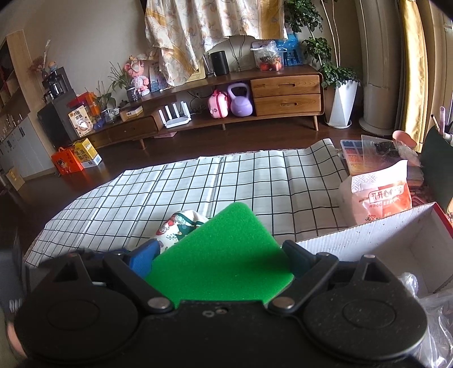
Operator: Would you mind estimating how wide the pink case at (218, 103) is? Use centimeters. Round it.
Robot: 15 centimeters
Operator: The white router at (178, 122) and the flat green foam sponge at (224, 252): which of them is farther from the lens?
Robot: The white router
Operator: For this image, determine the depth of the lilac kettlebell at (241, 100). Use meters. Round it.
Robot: 1.43 meters
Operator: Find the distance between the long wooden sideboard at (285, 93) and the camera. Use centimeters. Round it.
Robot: 131 centimeters
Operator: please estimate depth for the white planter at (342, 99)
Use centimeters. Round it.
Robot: 123 centimeters
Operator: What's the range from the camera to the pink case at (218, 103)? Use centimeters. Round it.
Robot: 147 centimeters
